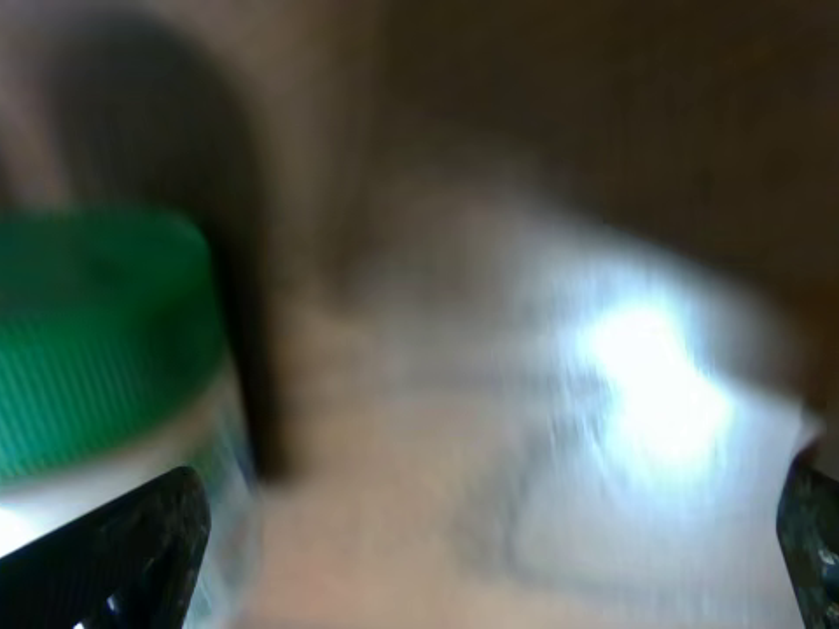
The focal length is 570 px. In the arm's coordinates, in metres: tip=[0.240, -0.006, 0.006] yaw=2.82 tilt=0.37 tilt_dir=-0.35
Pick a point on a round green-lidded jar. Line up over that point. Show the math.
Round green-lidded jar: pixel (84, 392)
Going straight down, the gripper lands at: (526, 444)
Gap right in the image ≈ -0.056 m
Gap up in the image ≈ 0.025 m
Image right, in the arm's axes = (cos(yaw), sin(yaw)) = (cos(2.82), sin(2.82)) = (-0.949, 0.316)
Image up, in the arm's axes = (-sin(yaw), cos(yaw)) = (-0.316, -0.949)
Move = gap right × image right + gap up × image up = -0.056 × (-0.949, 0.316) + 0.025 × (-0.316, -0.949) = (0.045, -0.041) m
New position = tip + move = (0.240, -0.006) + (0.045, -0.041) = (0.285, -0.047) m
Length of the move = √(0.045² + (-0.041)²) = 0.061 m
Lined up to begin with (within 0.02 m)? 0.061 ≥ 0.02, so no
